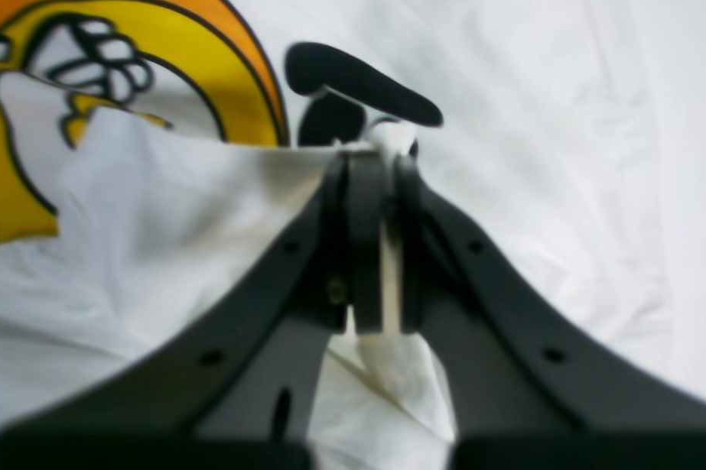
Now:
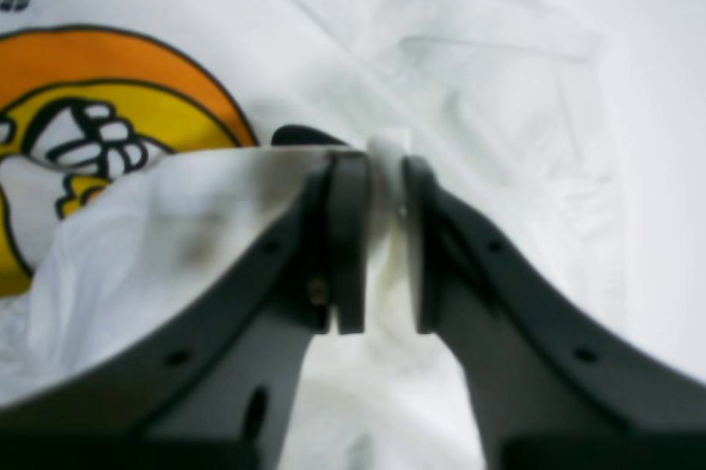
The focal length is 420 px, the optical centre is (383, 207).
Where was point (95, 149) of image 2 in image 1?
[96, 69]
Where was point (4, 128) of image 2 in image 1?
[1, 45]
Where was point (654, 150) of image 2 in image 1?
[684, 80]
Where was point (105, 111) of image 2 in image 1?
[105, 28]
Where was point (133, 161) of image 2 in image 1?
[138, 82]
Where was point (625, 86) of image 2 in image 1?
[653, 13]
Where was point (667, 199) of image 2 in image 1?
[698, 132]
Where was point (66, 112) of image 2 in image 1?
[63, 29]
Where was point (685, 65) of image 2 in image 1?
out of view
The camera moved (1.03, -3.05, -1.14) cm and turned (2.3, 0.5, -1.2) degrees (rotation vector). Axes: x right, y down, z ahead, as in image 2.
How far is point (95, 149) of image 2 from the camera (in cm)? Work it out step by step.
In image 1: (96, 69)
Lens distortion: small
Corrected for the turn = (96, 69) rotated by (-2.3, -0.5, 1.2) degrees = (97, 81)
Parallax in y = 81 - 149 = -68 px
Pixels from centre = 81 - 207 = -126 px
Depth = (focal length × move down - pixels from centre × move ahead) / parallax = (420 × (-3.05) - (-126) × (-1.14)) / (-68) = (-1281 - 143.64) / (-68) = -1424.64 / (-68) = 21.0 cm
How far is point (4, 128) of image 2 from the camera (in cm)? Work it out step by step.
In image 1: (1, 45)
Lens distortion: small
Corrected for the turn = (1, 45) rotated by (-2.3, -0.5, 1.2) degrees = (3, 55)
Parallax in y = 55 - 128 = -73 px
Pixels from centre = 55 - 207 = -152 px
Depth = (focal length × move down - pixels from centre × move ahead) / parallax = (420 × (-3.05) - (-152) × (-1.14)) / (-73) = (-1281 - 173.28) / (-73) = -1454.28 / (-73) = 19.9 cm
